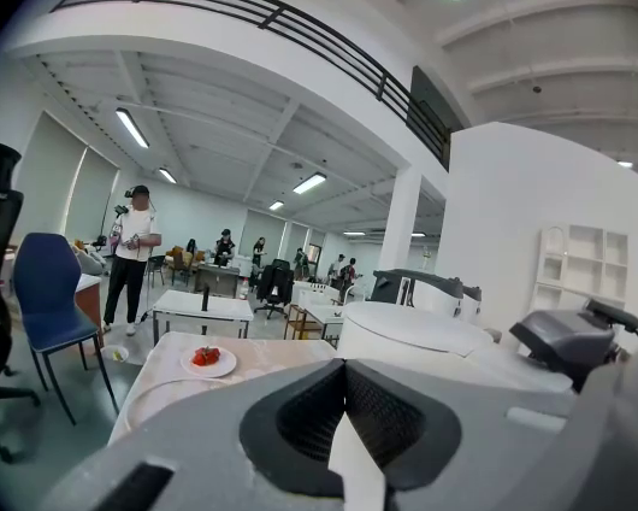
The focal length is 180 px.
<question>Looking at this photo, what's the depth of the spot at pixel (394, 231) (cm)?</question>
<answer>Approximately 200.5 centimeters.</answer>
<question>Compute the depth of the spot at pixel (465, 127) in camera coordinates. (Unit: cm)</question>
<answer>Depth: 316.4 centimeters.</answer>
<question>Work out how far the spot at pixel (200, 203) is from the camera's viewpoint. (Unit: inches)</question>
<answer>The depth is 193.4 inches.</answer>
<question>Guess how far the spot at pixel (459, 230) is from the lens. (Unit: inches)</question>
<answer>Roughly 84.4 inches.</answer>
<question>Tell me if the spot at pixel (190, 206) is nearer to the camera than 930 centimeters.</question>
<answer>Yep</answer>
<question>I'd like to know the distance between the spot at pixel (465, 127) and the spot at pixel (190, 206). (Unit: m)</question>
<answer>The distance is about 7.606 meters.</answer>
